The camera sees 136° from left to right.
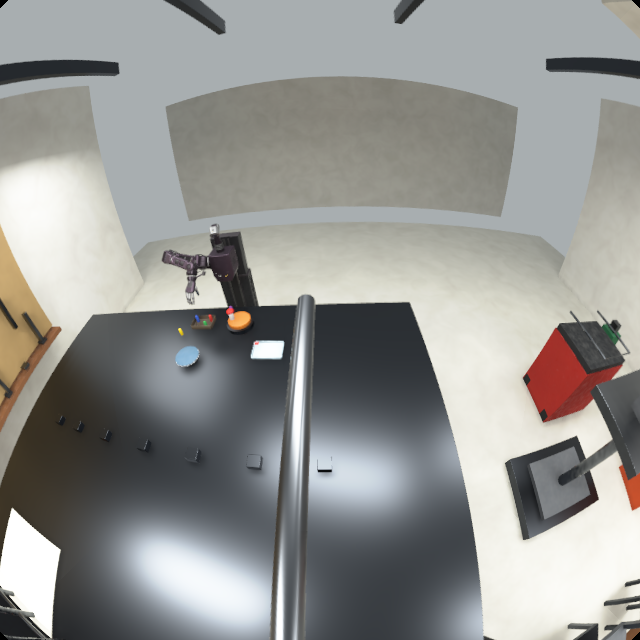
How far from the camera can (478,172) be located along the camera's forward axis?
5.272m

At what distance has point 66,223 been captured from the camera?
211.8cm

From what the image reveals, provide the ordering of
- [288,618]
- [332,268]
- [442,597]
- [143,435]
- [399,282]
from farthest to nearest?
[332,268] > [399,282] > [143,435] > [442,597] > [288,618]

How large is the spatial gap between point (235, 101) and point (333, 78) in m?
2.194

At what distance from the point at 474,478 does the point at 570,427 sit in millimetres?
1294

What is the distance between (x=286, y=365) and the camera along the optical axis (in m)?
1.452

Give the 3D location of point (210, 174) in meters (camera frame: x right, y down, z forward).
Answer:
(-2.665, -3.541, 5.528)

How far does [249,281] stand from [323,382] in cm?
118.7

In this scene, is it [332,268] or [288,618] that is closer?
[288,618]

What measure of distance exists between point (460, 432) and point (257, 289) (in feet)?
9.711

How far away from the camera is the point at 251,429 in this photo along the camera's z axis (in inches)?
45.74

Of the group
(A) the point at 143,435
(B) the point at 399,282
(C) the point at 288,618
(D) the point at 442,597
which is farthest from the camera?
(B) the point at 399,282

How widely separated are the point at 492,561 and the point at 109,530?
7.610 feet

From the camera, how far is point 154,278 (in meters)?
4.084

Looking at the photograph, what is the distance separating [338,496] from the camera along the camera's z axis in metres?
0.916

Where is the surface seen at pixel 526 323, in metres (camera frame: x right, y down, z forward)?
(2.714, 0.046, 2.819)

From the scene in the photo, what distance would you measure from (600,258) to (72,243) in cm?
760.2

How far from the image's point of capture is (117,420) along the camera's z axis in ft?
3.780

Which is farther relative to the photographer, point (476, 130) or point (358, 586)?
point (476, 130)

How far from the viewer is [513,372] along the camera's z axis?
229.0 cm

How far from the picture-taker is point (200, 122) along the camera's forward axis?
15.179 feet

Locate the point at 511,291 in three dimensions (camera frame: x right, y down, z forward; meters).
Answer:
(2.897, -0.431, 3.349)

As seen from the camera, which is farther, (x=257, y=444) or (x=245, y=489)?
(x=257, y=444)
